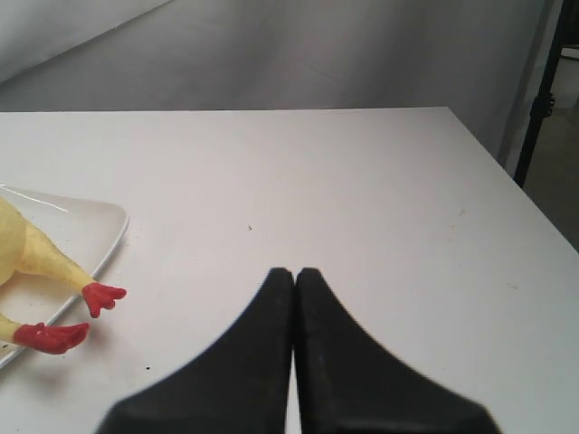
Input: From this vantage point, how far off is the spot at pixel 164,92? Roughly is fine. Tell me briefly.
Output: About 35 inches from the camera.
Input: I'm wondering how far the spot at pixel 419,363 is from the spot at pixel 22,376. Roughly is fine. Answer in a sentence.
Output: I get 10 inches.
Input: Depth to the spot at pixel 22,376, please. Roughly is fine. Answer in a sentence.
Output: I'd say 12 inches.
Input: Looking at this photo, what's the depth of the spot at pixel 419,363? Roughly is fine. Tell me briefly.
Output: Roughly 12 inches from the viewpoint.
Input: Can you estimate how far the spot at pixel 437,306 is from the spot at pixel 79,195? Roughly is fine. Tell me briefly.
Output: Close to 15 inches.
Input: Which would the camera see as farther away: the spot at pixel 515,414 or the spot at pixel 79,195? Tell me briefly.
Output: the spot at pixel 79,195
